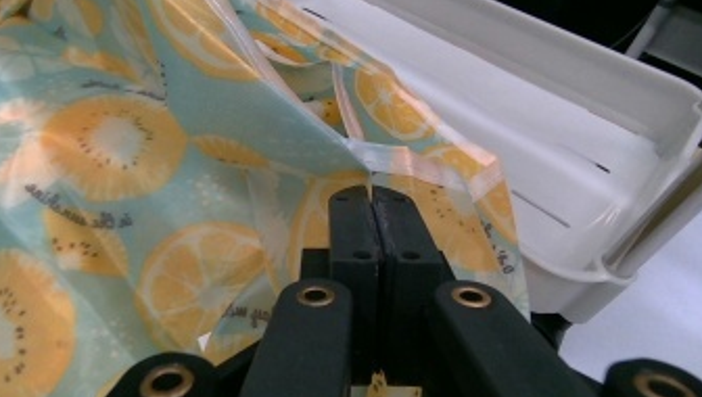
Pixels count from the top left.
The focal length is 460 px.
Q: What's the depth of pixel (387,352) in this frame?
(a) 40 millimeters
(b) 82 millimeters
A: b
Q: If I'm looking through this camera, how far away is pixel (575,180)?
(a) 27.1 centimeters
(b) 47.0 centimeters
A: a
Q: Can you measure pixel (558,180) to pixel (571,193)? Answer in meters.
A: 0.011 meters
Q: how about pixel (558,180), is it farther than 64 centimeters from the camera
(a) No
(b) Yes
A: a
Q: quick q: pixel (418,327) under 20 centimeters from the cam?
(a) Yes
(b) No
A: a
